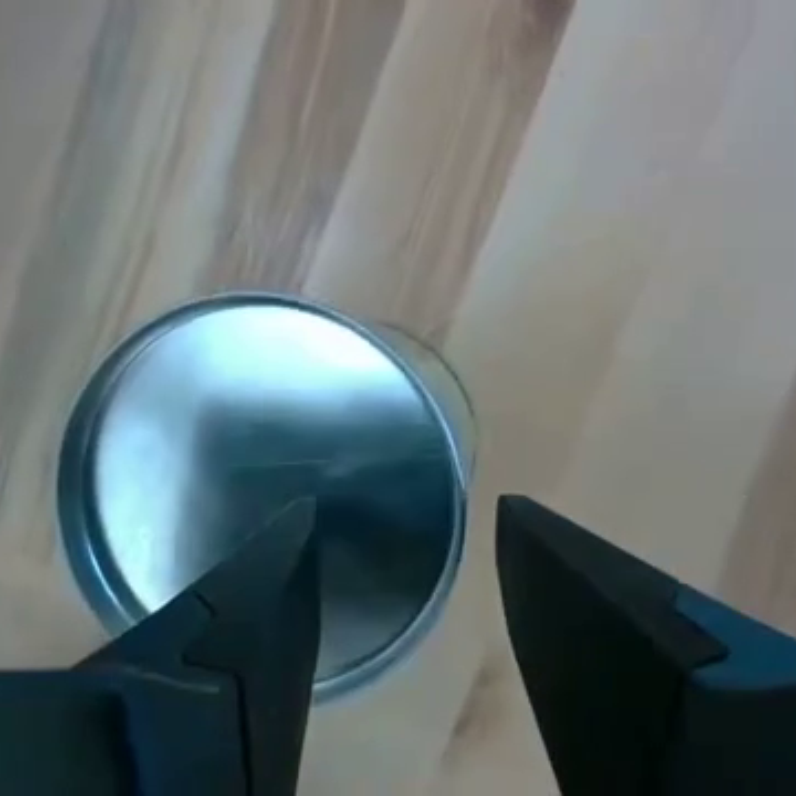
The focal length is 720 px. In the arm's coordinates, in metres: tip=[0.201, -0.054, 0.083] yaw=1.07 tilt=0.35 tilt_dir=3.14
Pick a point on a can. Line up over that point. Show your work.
Can: pixel (264, 478)
Where the gripper would land: (411, 518)
Offset right in the image ≈ -0.024 m
Offset up in the image ≈ 0.007 m
Image right, in the arm's axes = (cos(yaw), sin(yaw)) = (cos(1.07), sin(1.07)) = (0.480, 0.877)
Image up, in the arm's axes = (-sin(yaw), cos(yaw)) = (-0.877, 0.480)
Move = offset right * image right + offset up * image up = -0.024 * (0.480, 0.877) + 0.007 * (-0.877, 0.480) = (-0.018, -0.018) m
Goal = tip + move = (0.201, -0.054) + (-0.018, -0.018) = (0.183, -0.072) m
Length of the move = sqrt((-0.018)^2 + (-0.018)^2) = 0.025 m
Lined up already (within 0.02 m)? 0.025 >= 0.02, so no
